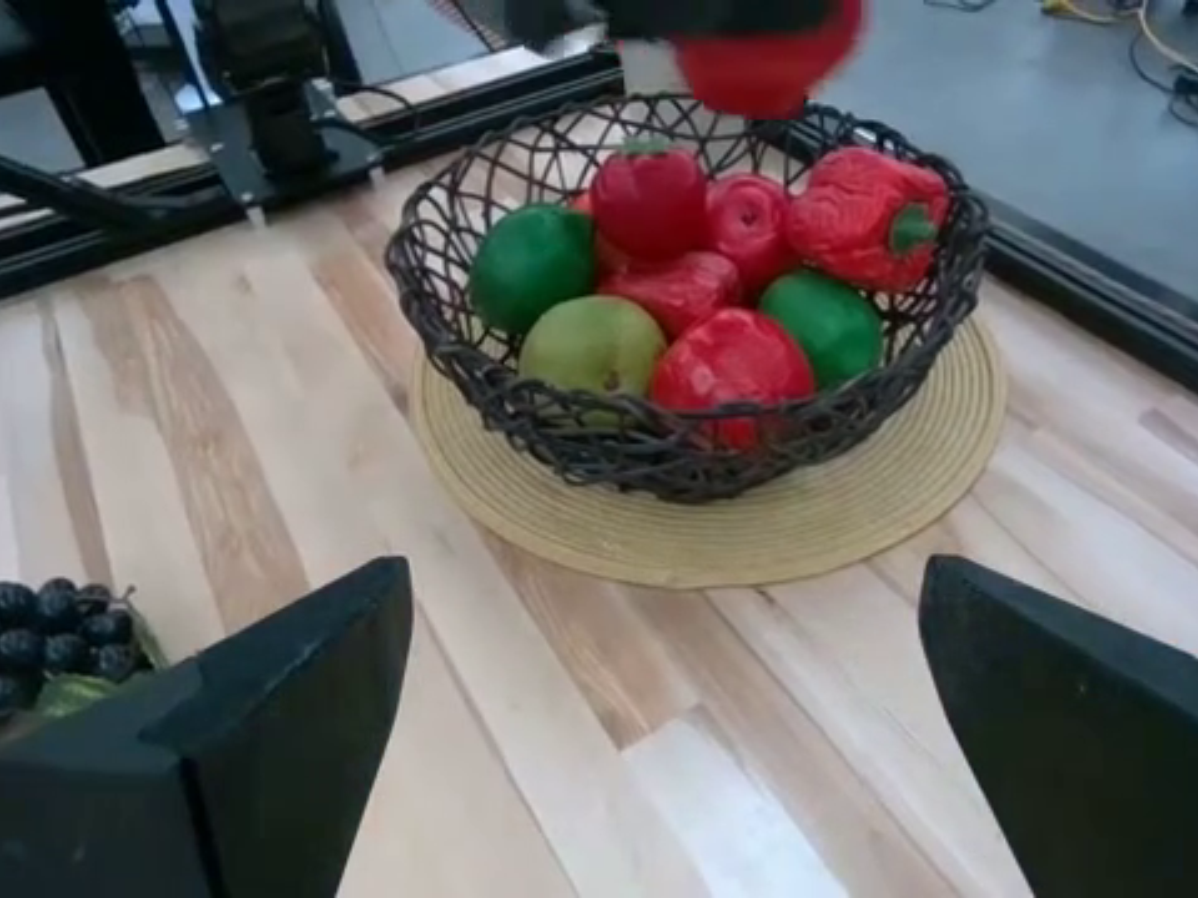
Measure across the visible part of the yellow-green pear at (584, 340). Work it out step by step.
Actual size: about 7.2 cm
Opposite edges: (527, 333), (663, 352)
Size in the image = sqrt((663 - 527)^2 + (352 - 333)^2) = 137 px
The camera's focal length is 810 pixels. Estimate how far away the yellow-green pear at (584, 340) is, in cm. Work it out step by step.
Depth = focal length * actual size / size in the image = 810 * 7.2 / 137 = 42.6 cm
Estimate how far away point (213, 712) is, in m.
0.06
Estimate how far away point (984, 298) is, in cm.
54.7
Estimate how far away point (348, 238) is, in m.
0.65
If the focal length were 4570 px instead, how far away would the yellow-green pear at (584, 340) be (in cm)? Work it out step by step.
Depth = focal length * actual size / size in the image = 4570 * 7.2 / 137 = 240.2 cm
